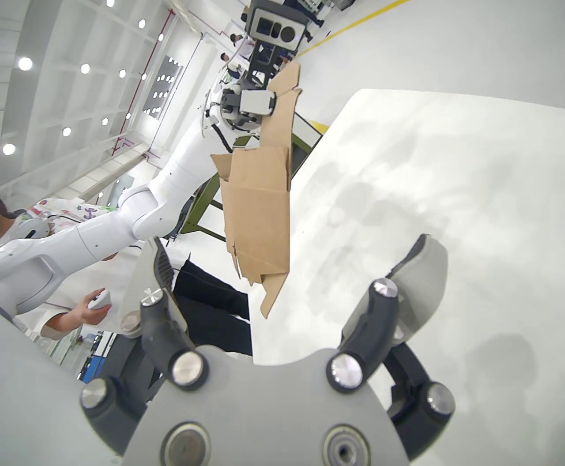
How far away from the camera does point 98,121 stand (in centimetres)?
533.0

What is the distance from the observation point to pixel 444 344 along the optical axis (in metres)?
0.190

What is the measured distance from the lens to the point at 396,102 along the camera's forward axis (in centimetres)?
38.7

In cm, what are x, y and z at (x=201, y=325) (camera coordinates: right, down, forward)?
(-28.4, 38.6, 76.7)

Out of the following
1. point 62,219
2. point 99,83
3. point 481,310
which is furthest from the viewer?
point 99,83

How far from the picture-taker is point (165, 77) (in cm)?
586.8

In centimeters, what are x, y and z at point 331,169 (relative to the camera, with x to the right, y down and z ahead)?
(12.4, -12.2, 47.9)

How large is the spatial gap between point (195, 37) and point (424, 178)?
7.914 m

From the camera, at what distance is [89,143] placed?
5401 millimetres

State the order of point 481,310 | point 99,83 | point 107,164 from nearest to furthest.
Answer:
point 481,310 < point 99,83 < point 107,164

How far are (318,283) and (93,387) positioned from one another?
1.145 ft

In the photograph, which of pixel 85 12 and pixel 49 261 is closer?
pixel 49 261

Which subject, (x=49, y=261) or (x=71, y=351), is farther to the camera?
(x=71, y=351)

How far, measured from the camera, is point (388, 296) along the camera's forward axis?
0.233ft

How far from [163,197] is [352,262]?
0.393 meters

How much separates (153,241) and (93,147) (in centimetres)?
768.7

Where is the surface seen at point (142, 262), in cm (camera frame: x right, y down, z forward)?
(-6.6, 2.0, 9.9)

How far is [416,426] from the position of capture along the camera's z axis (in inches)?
2.08

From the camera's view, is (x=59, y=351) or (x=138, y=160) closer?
(x=59, y=351)

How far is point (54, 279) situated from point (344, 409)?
609 mm

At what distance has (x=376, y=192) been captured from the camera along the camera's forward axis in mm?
345

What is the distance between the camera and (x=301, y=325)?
1.210 ft

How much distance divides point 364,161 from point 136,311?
416 millimetres
